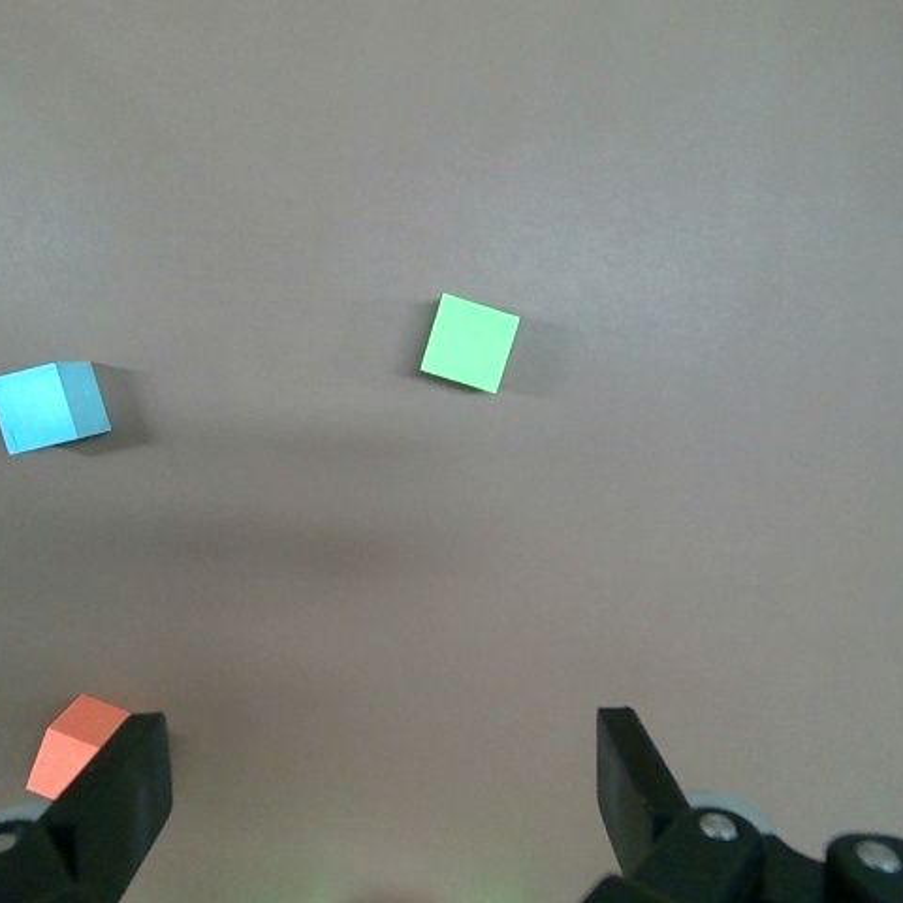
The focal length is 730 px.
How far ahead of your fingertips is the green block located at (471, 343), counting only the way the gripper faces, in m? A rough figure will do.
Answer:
0.40
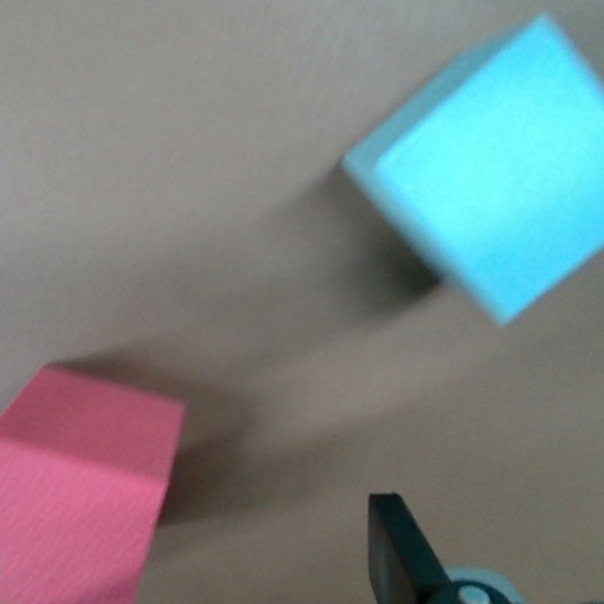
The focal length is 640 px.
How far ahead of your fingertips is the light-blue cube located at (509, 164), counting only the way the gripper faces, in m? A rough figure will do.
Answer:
0.02
